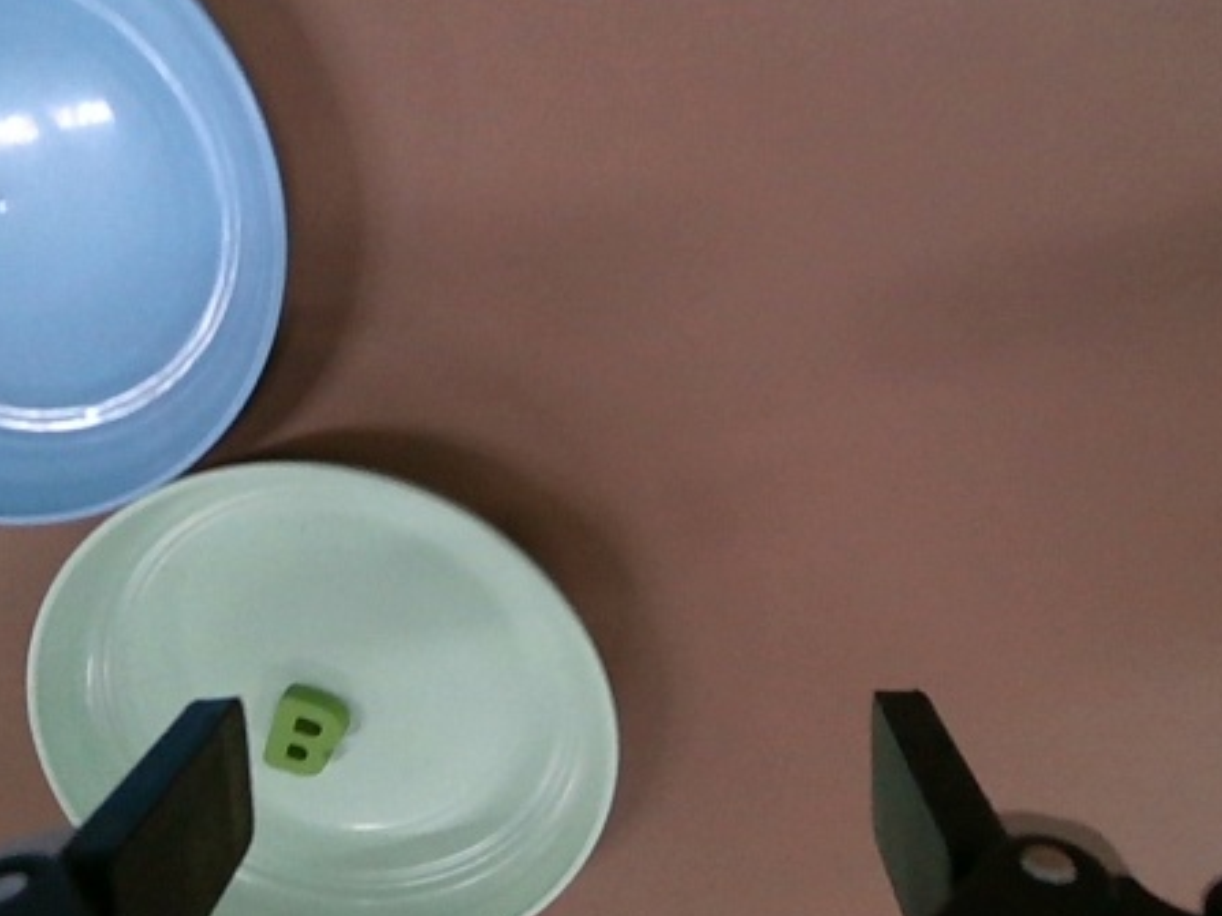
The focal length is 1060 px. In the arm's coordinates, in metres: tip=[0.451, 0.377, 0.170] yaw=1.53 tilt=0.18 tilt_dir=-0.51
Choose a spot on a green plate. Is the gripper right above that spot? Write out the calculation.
Green plate: pixel (419, 682)
Going straight down, the gripper lands at: (640, 361)
Error right in the image: about -0.077 m
Error up in the image: about -0.115 m
Image right, in the arm's axes = (cos(yaw), sin(yaw)) = (cos(1.53), sin(1.53)) = (0.041, 0.999)
Image up, in the arm's axes = (-sin(yaw), cos(yaw)) = (-0.999, 0.041)
Move = error right * image right + error up * image up = -0.077 * (0.041, 0.999) + (-0.115) * (-0.999, 0.041) = (0.112, -0.082) m
Target = tip + move = (0.451, 0.377) + (0.112, -0.082) = (0.563, 0.295) m
Length of the move = sqrt(0.112^2 + (-0.082)^2) = 0.139 m
Lined up (within 0.02 m)? 0.139 >= 0.02, so no
